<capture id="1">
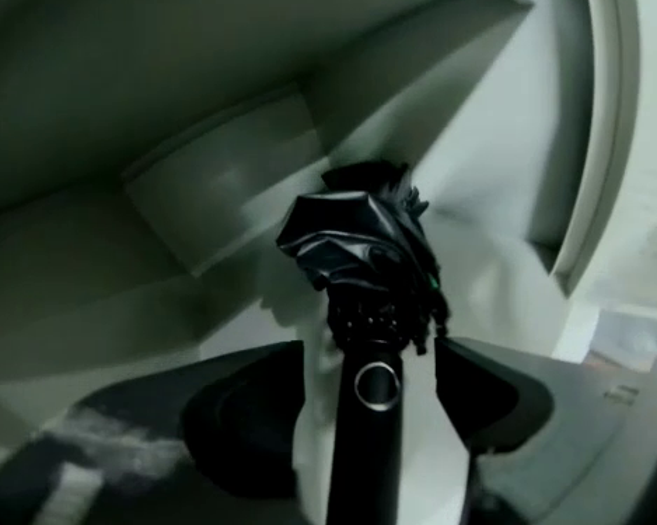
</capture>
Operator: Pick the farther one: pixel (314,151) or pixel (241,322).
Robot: Probably pixel (314,151).
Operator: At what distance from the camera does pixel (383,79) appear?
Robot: About 15.5cm.
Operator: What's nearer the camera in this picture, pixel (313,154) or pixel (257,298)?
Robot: Pixel (257,298), I think.
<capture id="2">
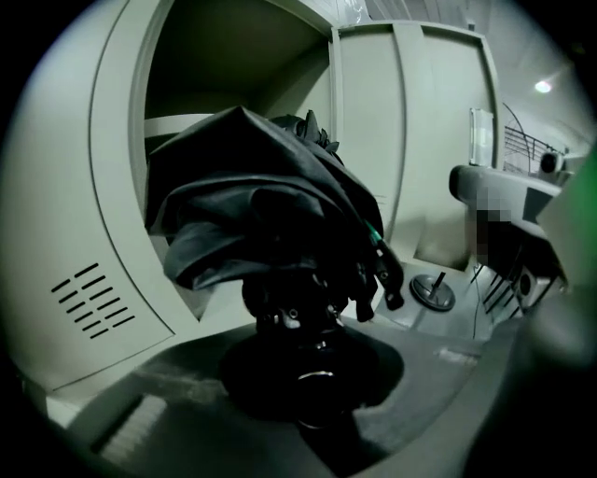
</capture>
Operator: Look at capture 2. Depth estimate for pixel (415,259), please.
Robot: Close to 19.4cm.
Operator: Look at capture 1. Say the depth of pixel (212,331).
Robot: Somewhere near 21.3cm.
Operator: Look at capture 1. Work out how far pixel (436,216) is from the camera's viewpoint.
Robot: Roughly 20.8cm.
